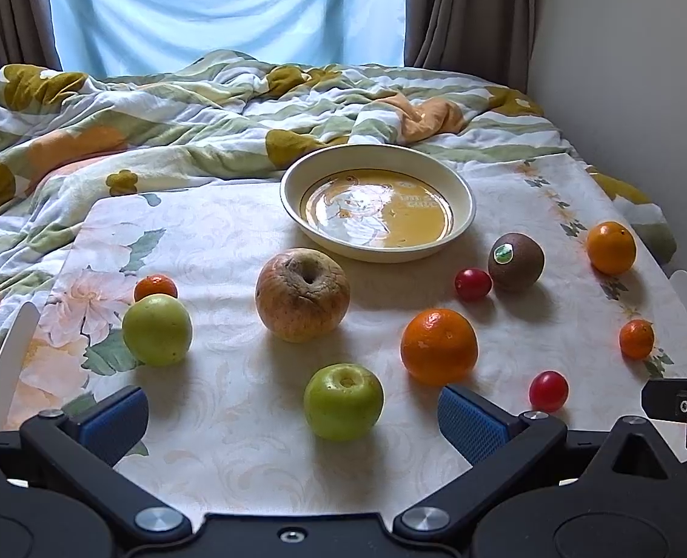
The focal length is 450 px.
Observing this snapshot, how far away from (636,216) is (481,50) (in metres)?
1.03

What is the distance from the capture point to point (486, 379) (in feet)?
1.07

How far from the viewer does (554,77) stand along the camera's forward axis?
1.23 metres

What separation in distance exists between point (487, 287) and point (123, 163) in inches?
29.02

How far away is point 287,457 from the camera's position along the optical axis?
27.7 cm

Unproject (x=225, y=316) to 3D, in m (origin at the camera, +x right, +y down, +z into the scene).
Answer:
(-0.096, 0.031, 0.361)

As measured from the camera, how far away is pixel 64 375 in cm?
30.5

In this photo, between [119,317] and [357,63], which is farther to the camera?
[357,63]

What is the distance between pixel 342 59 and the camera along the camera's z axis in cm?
154.6

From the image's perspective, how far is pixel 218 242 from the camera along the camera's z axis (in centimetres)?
42.7

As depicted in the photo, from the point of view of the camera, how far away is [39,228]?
28.06 inches

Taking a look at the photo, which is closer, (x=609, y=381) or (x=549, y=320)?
(x=609, y=381)

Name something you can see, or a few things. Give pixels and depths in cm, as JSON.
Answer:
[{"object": "plate", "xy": [464, 201], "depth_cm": 44.7}, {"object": "table", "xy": [231, 457], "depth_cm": 27.3}]

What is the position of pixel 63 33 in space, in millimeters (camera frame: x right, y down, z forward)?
(-985, -910, 1232)

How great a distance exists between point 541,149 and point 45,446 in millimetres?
1087

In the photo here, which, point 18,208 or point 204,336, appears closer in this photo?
point 204,336

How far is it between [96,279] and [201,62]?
1.13m

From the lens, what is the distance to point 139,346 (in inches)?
11.65
